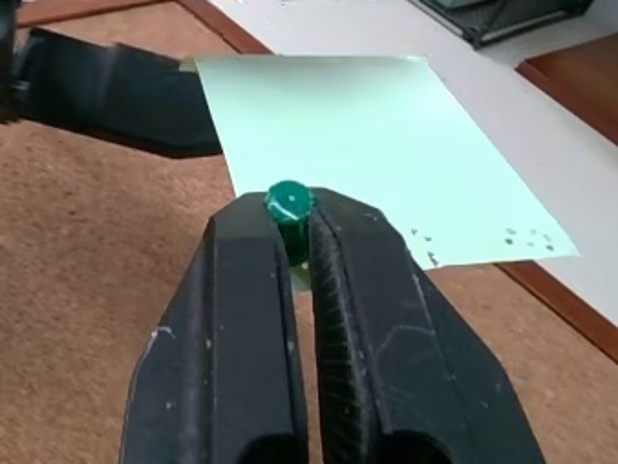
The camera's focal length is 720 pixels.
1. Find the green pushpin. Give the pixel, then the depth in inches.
(287, 203), 4 inches
